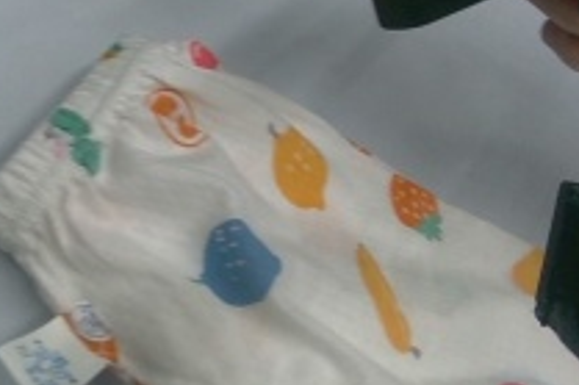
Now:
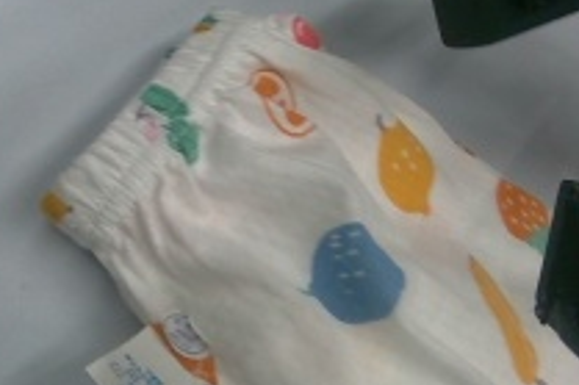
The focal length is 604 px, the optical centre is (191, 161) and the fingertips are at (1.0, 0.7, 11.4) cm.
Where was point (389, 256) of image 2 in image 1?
[266, 246]
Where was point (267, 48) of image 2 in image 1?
[165, 71]
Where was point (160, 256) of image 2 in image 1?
[67, 256]
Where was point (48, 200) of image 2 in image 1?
out of view
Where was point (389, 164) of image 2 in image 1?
[284, 166]
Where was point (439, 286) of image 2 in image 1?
[316, 270]
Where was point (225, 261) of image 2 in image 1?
[122, 257]
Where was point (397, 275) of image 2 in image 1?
[273, 262]
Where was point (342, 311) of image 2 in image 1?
[230, 295]
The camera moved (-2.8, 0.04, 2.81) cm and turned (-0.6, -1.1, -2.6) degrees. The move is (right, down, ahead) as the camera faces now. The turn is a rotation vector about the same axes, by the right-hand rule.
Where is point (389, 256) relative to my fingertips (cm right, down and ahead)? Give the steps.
Same point in image 1: (266, 246)
Lens distortion: small
Corrected for the turn = (266, 246) rotated by (0.6, 1.1, 2.6) degrees = (274, 243)
Parallax in x = 274 − 389 = -115 px
Pixels from centre = 274 − 191 = 83 px
Depth = (focal length × move right − pixels from centre × move ahead) / parallax = (604 × (-2.8) − 83 × 2.81) / (-115) = (-1691.2 − 233.23) / (-115) = -1924.43 / (-115) = 16.7 cm
Right of the camera = (x − centre x) × depth / focal length = (389 − 191) × 16.7 / 604 = 5.5 cm
Down from the camera = (y − centre y) × depth / focal length = (256 − 161) × 16.7 / 604 = 2.6 cm
Offset = (right, down, depth) − fingertips = (5.5, 2.6, 16.7) − (1.0, 0.7, 11.4) = (4.5, 1.9, 5.3) cm
Is that point where the fingertips would close? no
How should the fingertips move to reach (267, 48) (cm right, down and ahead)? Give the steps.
Same point in image 1: (165, 71)
Lens distortion: small
Corrected for the turn = (165, 71) rotated by (0.6, 1.1, 2.6) degrees = (181, 64)
Parallax in x = 181 − 267 = -86 px
Pixels from centre = 181 − 191 = -10 px
Depth = (focal length × move right − pixels from centre × move ahead) / parallax = (604 × (-2.8) − (-10) × 2.81) / (-86) = (-1691.2 − (-28.1)) / (-86) = -1663.1 / (-86) = 19.3 cm
Right of the camera = (x − centre x) × depth / focal length = (267 − 191) × 19.3 / 604 = 2.4 cm
Down from the camera = (y − centre y) × depth / focal length = (48 − 161) × 19.3 / 604 = -3.6 cm
Offset = (right, down, depth) − fingertips = (2.4, -3.6, 19.3) − (1.0, 0.7, 11.4) = (1.4, -4.3, 7.9) cm
Is that point where the fingertips would close? no
